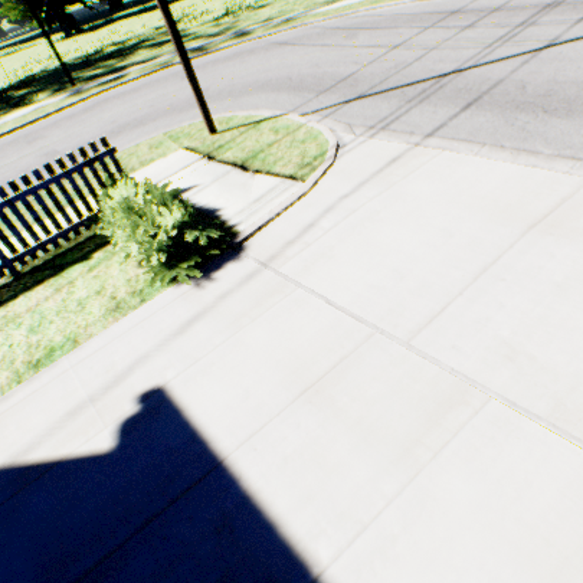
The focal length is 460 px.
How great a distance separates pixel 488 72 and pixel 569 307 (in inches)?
264

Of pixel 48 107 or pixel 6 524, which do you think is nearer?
pixel 6 524

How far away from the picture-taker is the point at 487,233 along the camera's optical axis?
5.03 m

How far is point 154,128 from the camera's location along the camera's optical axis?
12.4 metres

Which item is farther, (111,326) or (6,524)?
(111,326)

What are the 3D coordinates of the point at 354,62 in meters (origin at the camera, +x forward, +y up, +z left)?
(12.11, 5.82, -1.65)

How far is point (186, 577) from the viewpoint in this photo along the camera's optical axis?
10.2 ft

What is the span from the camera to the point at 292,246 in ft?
19.8

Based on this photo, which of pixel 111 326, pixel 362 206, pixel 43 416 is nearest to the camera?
pixel 43 416

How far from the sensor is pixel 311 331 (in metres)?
4.71

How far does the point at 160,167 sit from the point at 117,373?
5789 millimetres

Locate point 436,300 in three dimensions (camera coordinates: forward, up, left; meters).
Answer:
(4.52, -0.10, -1.45)

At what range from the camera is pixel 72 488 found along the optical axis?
4003 mm

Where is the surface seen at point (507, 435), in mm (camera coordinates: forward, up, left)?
(3256, -1057, -1579)

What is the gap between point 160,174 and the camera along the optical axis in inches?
368

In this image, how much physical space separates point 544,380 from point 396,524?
5.33ft

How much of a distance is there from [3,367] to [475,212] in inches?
238

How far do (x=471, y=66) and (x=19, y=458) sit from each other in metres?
10.1

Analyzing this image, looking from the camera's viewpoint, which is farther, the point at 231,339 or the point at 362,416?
the point at 231,339

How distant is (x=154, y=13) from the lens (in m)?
42.1

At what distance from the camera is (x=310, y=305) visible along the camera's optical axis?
5037mm

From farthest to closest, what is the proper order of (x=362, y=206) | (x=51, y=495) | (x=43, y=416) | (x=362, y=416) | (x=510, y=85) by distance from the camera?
(x=510, y=85) → (x=362, y=206) → (x=43, y=416) → (x=51, y=495) → (x=362, y=416)

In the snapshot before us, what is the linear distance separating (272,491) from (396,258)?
2914mm
